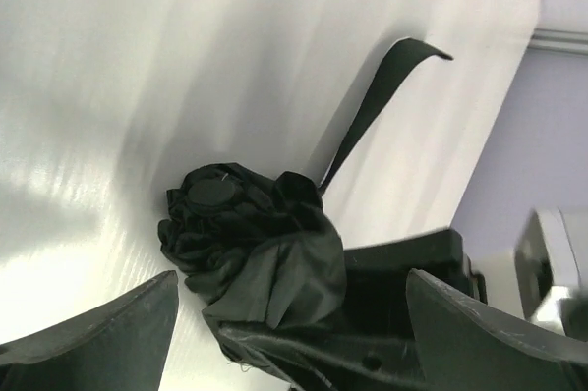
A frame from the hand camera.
**Question:** What's the fingertip-to-target distance if the target is the thin black strap at <408, 53>? Reply in plain English.
**Answer:** It's 24.1 centimetres.

